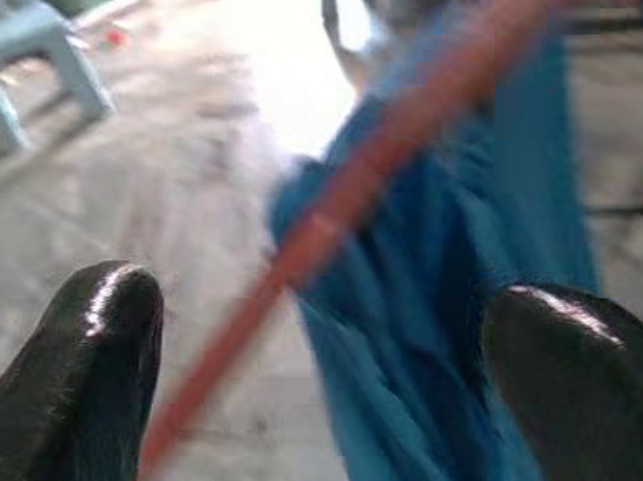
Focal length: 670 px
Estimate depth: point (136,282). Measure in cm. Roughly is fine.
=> about 9 cm
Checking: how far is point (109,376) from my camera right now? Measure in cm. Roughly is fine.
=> about 7 cm
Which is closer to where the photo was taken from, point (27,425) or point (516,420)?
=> point (27,425)
